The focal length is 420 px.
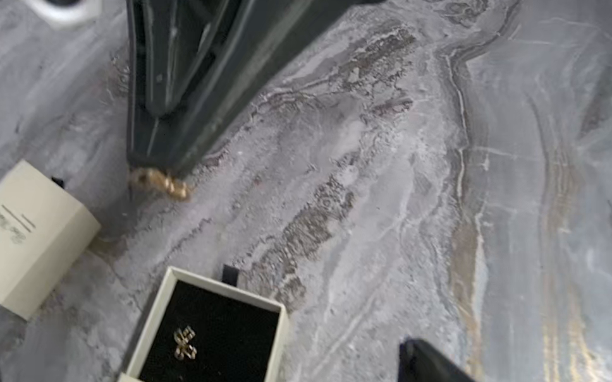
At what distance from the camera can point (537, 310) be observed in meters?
0.279

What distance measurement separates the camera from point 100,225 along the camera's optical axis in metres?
0.305

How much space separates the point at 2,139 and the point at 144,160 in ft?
1.191

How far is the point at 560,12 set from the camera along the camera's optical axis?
15.37 inches

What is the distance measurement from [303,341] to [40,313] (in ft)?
0.599

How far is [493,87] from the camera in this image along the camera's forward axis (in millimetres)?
356

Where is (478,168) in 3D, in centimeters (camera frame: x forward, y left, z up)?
(32.3, -10.9, 1.7)

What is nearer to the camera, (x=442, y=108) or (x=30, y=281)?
(x=30, y=281)

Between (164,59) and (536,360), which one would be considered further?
(536,360)

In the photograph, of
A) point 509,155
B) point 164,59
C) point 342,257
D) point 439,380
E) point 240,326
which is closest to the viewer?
point 439,380

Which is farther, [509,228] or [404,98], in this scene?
[404,98]

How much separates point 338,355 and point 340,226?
0.075 metres

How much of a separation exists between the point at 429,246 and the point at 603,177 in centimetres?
11.4

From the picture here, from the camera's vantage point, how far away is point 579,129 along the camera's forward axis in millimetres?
335

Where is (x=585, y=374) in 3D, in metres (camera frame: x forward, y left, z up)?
(0.265, -0.130, -0.081)

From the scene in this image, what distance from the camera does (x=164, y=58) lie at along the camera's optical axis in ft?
0.385

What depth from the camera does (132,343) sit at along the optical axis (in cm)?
26.9

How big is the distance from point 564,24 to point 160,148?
1.256 ft

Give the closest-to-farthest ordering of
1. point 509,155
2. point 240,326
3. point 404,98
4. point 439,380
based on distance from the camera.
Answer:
1. point 439,380
2. point 240,326
3. point 509,155
4. point 404,98

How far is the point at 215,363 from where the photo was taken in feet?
0.801

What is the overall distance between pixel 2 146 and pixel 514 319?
1.379ft

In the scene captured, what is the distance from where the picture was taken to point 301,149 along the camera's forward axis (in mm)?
335

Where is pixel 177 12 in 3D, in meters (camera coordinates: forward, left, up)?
(0.128, 0.042, 0.055)
